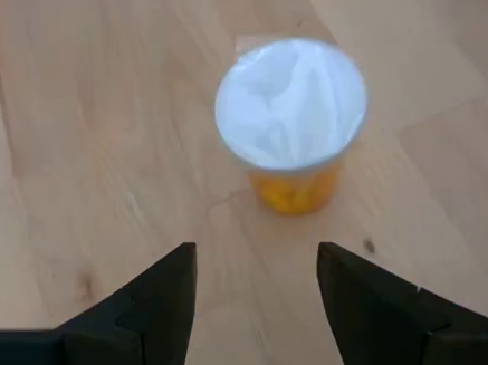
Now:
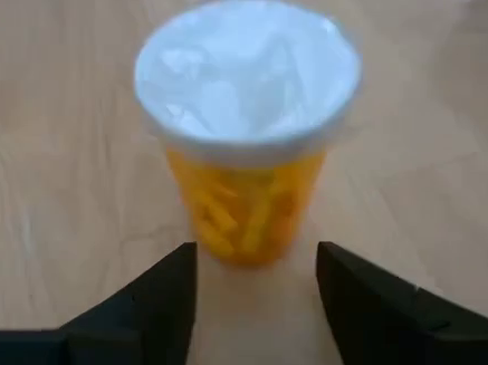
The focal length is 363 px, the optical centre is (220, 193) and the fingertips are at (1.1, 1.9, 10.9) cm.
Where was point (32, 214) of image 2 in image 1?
[135, 193]
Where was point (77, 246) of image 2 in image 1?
[174, 214]
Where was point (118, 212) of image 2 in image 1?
[198, 185]
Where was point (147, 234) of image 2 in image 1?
[223, 200]
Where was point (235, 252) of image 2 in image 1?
[289, 207]
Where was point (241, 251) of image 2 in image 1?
[294, 206]
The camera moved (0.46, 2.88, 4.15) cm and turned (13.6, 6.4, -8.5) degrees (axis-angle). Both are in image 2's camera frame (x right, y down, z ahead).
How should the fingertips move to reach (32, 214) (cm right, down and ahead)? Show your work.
Same point in image 1: (135, 193)
Lens distortion: small
With the camera's turn undone = (135, 193) rotated by (-13.6, -6.4, 8.5) degrees = (82, 265)
Parallax in y = 265 − 214 = 51 px
Pixels from centre = 265 − 193 = 72 px
Depth = (focal length × move down − pixels from centre × move ahead) / parallax = (363 × 2.88 − 72 × 4.15) / 51 = (1045.44 − 298.8) / 51 = 746.64 / 51 = 14.6 cm
Right of the camera = (x − centre x) × depth / focal length = (32 − 220) × 14.6 / 363 = -7.6 cm
Down from the camera = (y − centre y) × depth / focal length = (214 − 193) × 14.6 / 363 = 0.8 cm
Offset = (right, down, depth) − fingertips = (-7.6, 0.8, 14.6) − (1.1, 1.9, 10.9) = (-8.7, -1.1, 3.7) cm
Would closing now pinch that exact spot? no
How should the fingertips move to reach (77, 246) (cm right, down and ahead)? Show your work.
Same point in image 1: (174, 214)
Lens distortion: small
With the camera's turn undone = (174, 214) rotated by (-13.6, -6.4, 8.5) degrees = (120, 294)
Parallax in y = 294 − 246 = 48 px
Pixels from centre = 294 − 193 = 101 px
Depth = (focal length × move down − pixels from centre × move ahead) / parallax = (363 × 2.88 − 101 × 4.15) / 48 = (1045.44 − 419.15) / 48 = 626.29 / 48 = 13.0 cm
Right of the camera = (x − centre x) × depth / focal length = (77 − 220) × 13.0 / 363 = -5.1 cm
Down from the camera = (y − centre y) × depth / focal length = (246 − 193) × 13.0 / 363 = 1.9 cm
Offset = (right, down, depth) − fingertips = (-5.1, 1.9, 13.0) − (1.1, 1.9, 10.9) = (-6.2, 0.0, 2.1) cm
Would closing now pinch that exact spot? no
